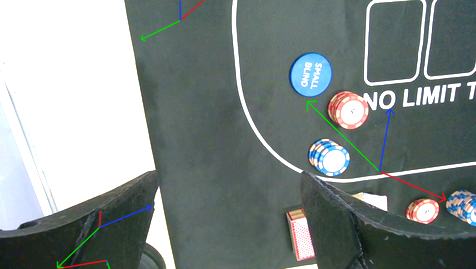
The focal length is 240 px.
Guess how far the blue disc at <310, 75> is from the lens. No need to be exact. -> Looks like 0.28 m.
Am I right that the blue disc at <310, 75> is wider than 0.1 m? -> no
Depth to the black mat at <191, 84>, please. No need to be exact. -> 0.27 m or so.
